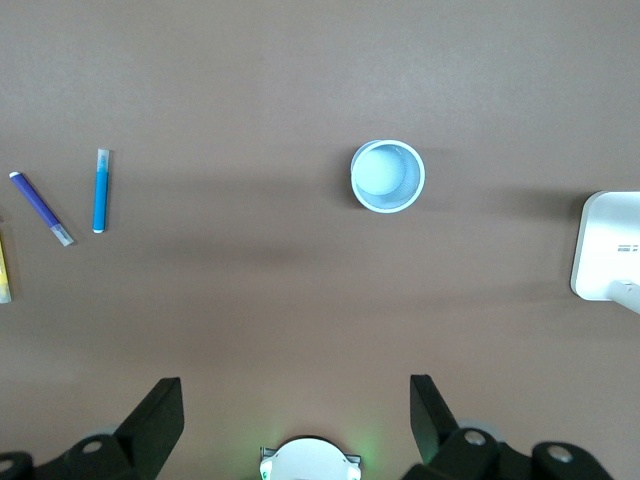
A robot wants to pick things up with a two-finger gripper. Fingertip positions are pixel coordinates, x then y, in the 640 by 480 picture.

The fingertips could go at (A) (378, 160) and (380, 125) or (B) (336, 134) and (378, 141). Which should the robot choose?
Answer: A

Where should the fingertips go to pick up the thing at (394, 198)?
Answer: [[376, 220], [383, 189]]

